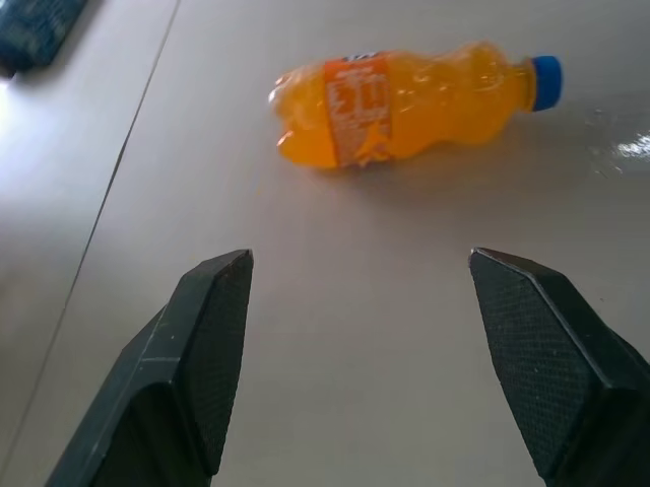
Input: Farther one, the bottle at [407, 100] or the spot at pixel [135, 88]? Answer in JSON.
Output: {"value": "spot at pixel [135, 88]"}
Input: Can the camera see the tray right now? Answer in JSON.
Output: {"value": false}
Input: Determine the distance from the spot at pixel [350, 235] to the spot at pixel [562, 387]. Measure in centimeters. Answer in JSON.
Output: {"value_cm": 16.0}
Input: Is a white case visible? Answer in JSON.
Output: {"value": false}
